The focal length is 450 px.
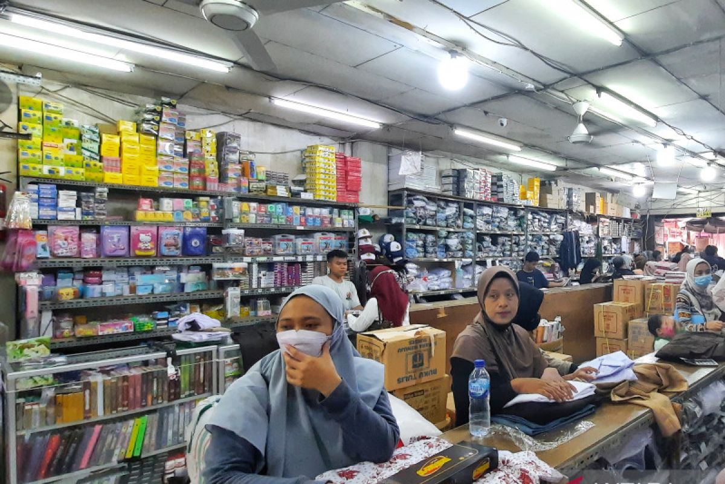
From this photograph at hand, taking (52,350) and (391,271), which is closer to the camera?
(52,350)

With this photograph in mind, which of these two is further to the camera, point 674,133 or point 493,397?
point 674,133

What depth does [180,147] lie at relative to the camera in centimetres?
483

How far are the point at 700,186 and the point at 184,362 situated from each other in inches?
600

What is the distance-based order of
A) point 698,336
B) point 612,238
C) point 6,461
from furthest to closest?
point 612,238, point 698,336, point 6,461

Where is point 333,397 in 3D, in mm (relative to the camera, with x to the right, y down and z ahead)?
(-87, 461, 1331)

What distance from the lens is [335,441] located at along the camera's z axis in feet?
4.63

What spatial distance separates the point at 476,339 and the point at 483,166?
7868 millimetres

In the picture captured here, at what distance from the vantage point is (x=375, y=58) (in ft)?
14.0

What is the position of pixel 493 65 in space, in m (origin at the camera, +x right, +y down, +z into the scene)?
(1.26, -1.69, 4.29)

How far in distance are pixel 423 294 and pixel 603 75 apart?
401cm

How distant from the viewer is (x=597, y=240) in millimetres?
12320

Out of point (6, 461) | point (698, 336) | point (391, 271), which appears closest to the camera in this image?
point (6, 461)

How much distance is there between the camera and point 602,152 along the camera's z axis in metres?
8.62

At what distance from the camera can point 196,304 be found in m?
5.09

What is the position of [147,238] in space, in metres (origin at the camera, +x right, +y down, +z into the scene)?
(-2.21, -0.03, 4.59)

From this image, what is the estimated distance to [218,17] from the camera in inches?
102

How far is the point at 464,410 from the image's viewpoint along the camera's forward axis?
83.2 inches

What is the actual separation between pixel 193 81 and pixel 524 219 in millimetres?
7405

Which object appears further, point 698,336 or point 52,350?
point 52,350

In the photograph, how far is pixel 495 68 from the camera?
4.30 meters

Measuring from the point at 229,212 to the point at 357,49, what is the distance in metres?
2.27

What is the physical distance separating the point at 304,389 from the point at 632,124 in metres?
7.07
